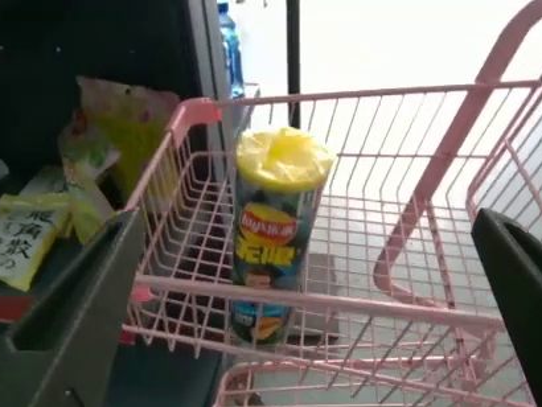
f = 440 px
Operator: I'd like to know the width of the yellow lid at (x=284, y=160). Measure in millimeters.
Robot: 63
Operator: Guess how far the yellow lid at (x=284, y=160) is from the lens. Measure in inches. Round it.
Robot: 11
